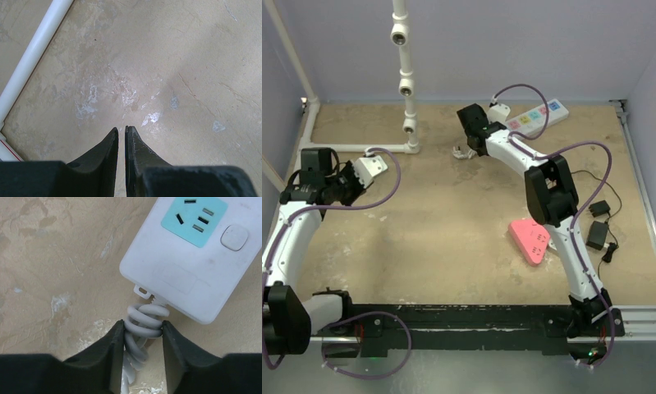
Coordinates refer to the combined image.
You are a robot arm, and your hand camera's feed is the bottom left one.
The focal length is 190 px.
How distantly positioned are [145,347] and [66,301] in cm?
8.6

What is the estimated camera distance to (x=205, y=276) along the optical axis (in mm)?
124

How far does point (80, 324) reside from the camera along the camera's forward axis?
0.180 meters

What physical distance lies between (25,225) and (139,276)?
0.452ft

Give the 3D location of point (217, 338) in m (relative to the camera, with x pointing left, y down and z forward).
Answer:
(-0.073, 0.037, 0.150)

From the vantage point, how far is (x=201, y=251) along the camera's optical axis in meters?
0.124

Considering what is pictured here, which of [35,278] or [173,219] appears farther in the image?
[35,278]

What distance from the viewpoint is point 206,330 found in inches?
6.00

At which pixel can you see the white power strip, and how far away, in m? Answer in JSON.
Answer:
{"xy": [201, 254], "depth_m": 0.124}

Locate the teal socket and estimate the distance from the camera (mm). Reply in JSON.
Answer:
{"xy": [194, 217], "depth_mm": 124}

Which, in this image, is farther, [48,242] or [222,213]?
[48,242]

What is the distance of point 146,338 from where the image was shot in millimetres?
150

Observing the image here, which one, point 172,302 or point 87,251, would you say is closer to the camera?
point 172,302

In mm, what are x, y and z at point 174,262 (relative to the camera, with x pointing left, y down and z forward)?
(-30, -23, 128)

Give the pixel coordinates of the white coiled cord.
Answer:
(145, 316)

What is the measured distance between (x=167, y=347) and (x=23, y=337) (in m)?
0.163

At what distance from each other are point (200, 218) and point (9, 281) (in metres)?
0.189

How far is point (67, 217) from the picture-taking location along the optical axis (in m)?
0.182

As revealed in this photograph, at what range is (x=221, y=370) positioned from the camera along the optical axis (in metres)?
0.035

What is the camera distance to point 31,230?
0.192m
